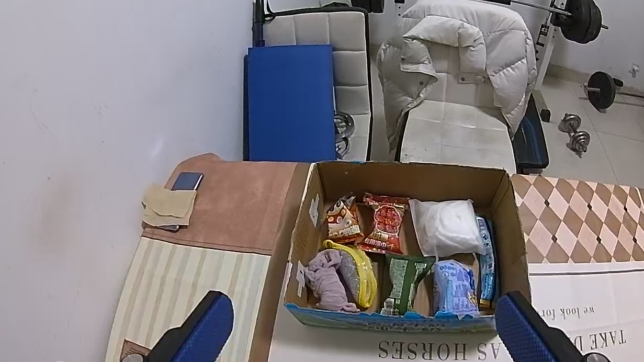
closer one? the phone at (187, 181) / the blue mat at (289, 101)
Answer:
the phone
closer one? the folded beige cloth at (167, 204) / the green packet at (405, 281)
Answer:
the green packet
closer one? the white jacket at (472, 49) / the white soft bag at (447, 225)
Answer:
the white soft bag
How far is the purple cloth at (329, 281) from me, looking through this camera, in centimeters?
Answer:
approximately 49 centimeters
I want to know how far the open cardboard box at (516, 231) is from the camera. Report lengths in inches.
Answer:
approximately 19 inches
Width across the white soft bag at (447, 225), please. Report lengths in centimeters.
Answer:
approximately 11 centimeters
